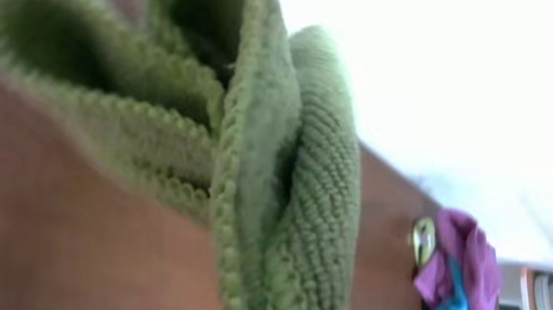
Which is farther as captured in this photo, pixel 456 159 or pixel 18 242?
pixel 456 159

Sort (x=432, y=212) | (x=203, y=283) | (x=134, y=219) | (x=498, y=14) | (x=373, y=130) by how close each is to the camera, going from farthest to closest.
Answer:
(x=432, y=212)
(x=373, y=130)
(x=498, y=14)
(x=203, y=283)
(x=134, y=219)

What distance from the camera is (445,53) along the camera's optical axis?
0.374 meters

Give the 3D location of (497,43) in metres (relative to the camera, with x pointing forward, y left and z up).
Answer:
(0.355, -0.227, 0.114)

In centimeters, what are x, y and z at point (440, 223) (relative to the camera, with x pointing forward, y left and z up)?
(58.2, -27.4, -11.4)

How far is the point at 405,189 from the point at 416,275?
13.9 centimetres

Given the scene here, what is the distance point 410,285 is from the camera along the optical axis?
0.549 m

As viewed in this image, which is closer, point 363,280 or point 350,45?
point 350,45

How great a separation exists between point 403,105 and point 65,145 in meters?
0.385

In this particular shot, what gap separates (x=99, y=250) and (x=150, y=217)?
0.042 meters

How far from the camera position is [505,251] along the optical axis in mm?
1040

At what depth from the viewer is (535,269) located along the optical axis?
115.7cm

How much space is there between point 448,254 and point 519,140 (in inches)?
7.96

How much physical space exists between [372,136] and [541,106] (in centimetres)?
21.3

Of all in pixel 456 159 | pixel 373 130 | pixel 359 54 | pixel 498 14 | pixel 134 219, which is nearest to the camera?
pixel 134 219

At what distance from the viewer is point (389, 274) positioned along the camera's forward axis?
1.663 ft

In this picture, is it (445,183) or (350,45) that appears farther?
(445,183)

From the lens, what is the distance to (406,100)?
451 mm

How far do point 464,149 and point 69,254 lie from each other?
1.763 feet

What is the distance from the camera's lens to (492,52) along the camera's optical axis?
1.199 feet

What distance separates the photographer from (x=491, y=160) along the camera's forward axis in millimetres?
565

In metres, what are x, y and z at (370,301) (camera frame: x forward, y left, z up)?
(0.461, -0.124, -0.194)

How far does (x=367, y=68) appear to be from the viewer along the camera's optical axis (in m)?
0.403
